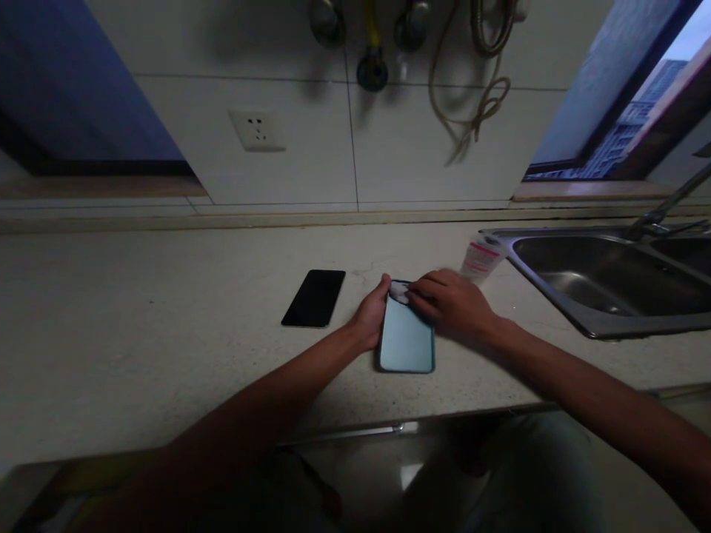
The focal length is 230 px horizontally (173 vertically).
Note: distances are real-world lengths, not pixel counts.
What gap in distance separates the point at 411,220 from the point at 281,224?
373 millimetres

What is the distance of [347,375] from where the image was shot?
301mm

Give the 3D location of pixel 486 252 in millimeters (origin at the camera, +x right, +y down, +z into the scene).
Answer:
(209, -30, 343)

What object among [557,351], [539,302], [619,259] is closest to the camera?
[557,351]

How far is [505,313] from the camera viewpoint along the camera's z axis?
0.360 m

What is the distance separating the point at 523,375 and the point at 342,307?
0.922 feet

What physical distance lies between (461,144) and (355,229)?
14.66 inches

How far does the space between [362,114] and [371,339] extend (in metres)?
0.576

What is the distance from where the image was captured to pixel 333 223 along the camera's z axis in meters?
0.687

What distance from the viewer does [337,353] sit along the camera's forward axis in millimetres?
281

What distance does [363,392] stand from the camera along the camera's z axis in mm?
280

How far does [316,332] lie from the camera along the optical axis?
14.16 inches

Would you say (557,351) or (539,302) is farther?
(539,302)

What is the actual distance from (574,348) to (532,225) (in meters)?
0.525

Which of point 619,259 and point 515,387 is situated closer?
point 515,387

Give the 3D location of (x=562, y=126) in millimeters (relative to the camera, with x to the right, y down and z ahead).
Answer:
(715, -646, 709)

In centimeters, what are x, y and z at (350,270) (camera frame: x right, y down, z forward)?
(-0.8, 1.2, 49.3)

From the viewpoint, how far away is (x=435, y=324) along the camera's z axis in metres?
0.317

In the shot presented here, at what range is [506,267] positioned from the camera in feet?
1.502

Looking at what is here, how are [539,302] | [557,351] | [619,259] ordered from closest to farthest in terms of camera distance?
[557,351] → [539,302] → [619,259]

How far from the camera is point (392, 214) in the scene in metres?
0.664

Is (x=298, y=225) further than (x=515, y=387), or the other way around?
(x=298, y=225)

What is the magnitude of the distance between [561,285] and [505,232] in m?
0.310
